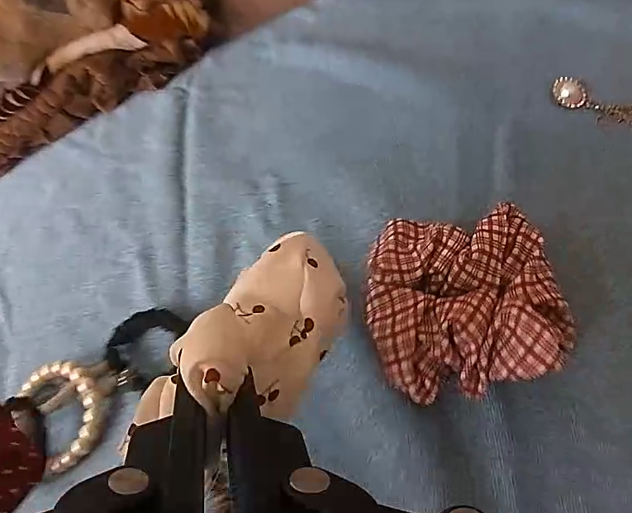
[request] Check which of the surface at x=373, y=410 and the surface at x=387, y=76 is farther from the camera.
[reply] Between the surface at x=373, y=410 and the surface at x=387, y=76, the greater distance from the camera belongs to the surface at x=387, y=76.
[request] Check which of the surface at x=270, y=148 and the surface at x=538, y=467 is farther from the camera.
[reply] Between the surface at x=270, y=148 and the surface at x=538, y=467, the greater distance from the camera belongs to the surface at x=270, y=148.
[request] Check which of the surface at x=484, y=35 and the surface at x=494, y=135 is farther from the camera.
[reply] Between the surface at x=484, y=35 and the surface at x=494, y=135, the greater distance from the camera belongs to the surface at x=484, y=35.
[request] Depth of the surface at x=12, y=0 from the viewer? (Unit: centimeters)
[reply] From the lens, the surface at x=12, y=0 is about 33.6 centimeters away.
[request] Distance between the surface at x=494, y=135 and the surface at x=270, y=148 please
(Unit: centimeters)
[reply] A straight line from the surface at x=494, y=135 to the surface at x=270, y=148 would be 13.9 centimeters long.
